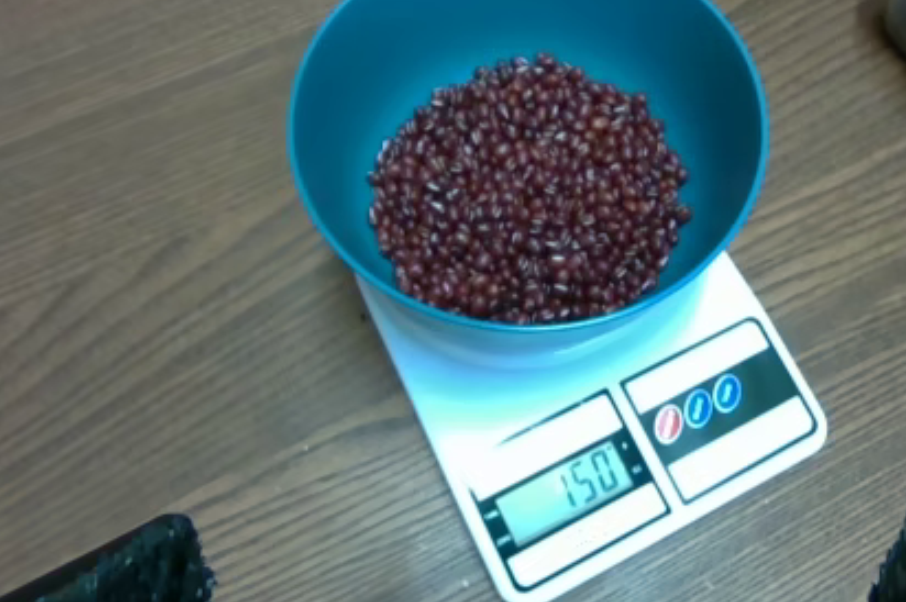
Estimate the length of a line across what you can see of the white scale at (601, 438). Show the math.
True span ≈ 15.2 cm
Opposite edges: (434, 452), (752, 292)
Apparent span = √((752 - 434)² + (452 - 292)²) = 356 px
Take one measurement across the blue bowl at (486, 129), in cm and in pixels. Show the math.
True span ≈ 16.6 cm
Opposite edges: (290, 109), (767, 160)
Apparent span = √((767 - 290)² + (160 - 109)²) = 480 px
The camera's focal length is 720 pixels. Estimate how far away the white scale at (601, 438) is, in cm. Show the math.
Depth = focal length · true span / apparent span = 720 · 15.2 / 356 = 30.7 cm
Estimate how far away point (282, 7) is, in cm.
39.4
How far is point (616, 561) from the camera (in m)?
0.278
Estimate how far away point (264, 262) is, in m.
0.334
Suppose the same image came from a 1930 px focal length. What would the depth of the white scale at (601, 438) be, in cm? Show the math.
Depth = focal length · true span / apparent span = 1930 · 15.2 / 356 = 82.4 cm
